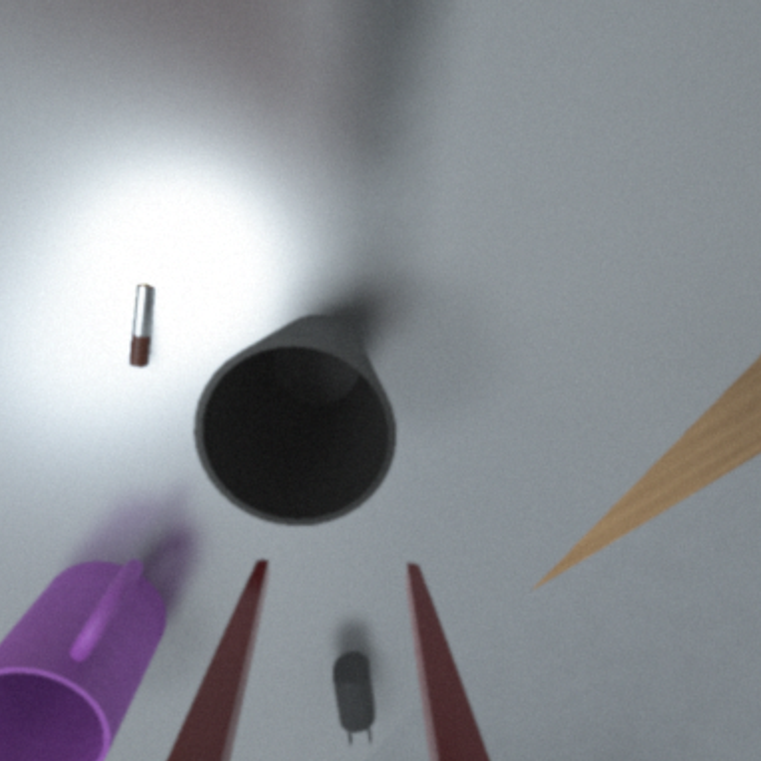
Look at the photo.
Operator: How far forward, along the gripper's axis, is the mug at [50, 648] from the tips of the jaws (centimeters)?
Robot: 9.9 centimeters.
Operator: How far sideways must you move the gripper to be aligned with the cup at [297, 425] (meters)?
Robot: Left by 0.024 meters.
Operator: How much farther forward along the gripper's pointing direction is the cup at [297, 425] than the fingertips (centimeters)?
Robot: 13.7 centimeters.
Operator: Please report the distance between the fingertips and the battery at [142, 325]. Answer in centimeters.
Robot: 19.5 centimeters.
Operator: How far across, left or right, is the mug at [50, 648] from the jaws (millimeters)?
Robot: Left by 146 millimeters.
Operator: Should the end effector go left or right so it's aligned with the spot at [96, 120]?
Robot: Left.
